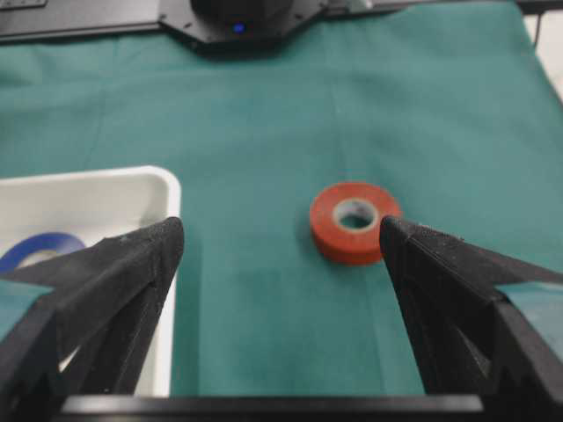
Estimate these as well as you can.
From where this photo was taken, how far away is pixel 508,186, in centimetres? Answer in a sentence. Answer: Pixel 508,186 sits about 50.2cm away.
Give an estimate of the distance between pixel 213,25 and pixel 502,61. Report lengths in centimetres. Tell me briefly. Answer: Roughly 33.4cm.
In this picture, how far from the camera is pixel 232,338, in centimetres? Tell me briefly. Answer: 41.4cm or so.
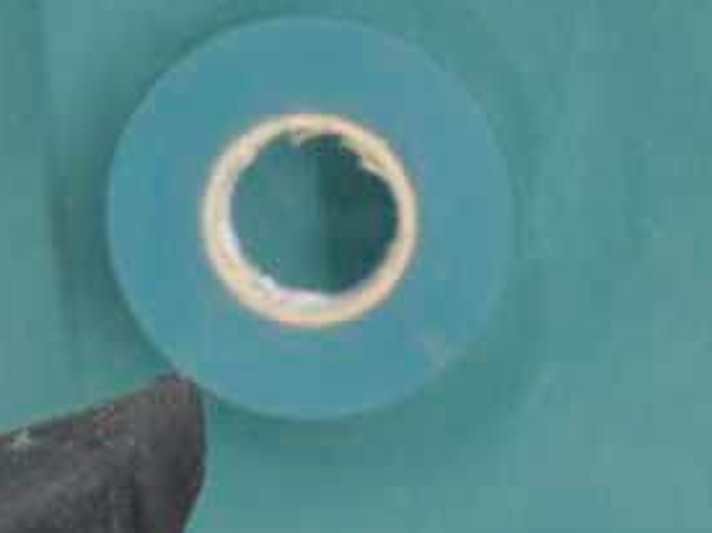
From where this photo was taken, how far away is pixel 198,47, in centimetres? Answer in a sentence. Answer: Pixel 198,47 sits about 29.2cm away.
Give an estimate of the distance between pixel 441,244 and pixel 198,47. Report lengths in centimetres. Tell me briefly. Answer: Roughly 5.5cm.
In this picture, how far from the camera is pixel 84,32, in centimetres? Tell me briefly. Answer: 30.9cm or so.
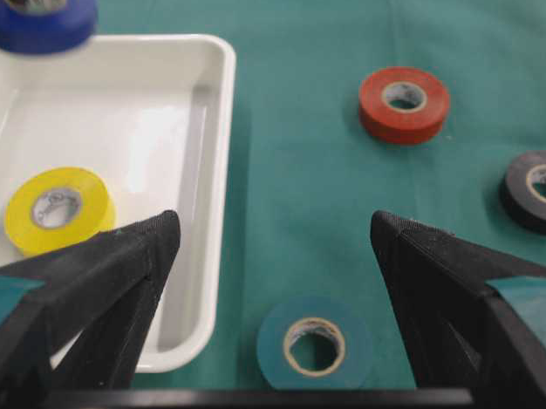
From where this photo was taken, how far away is pixel 436,27, in centimetres? Answer in a sentence. Answer: Pixel 436,27 sits about 55.0cm away.
Give an estimate of the distance between pixel 182,159 and pixel 291,191. Report lengths in centimetres. Tell me briefly. Answer: Roughly 9.5cm.
In this picture, how far from the camera is pixel 205,57, in centimetres? Tell me briefly. Answer: 48.5cm or so.
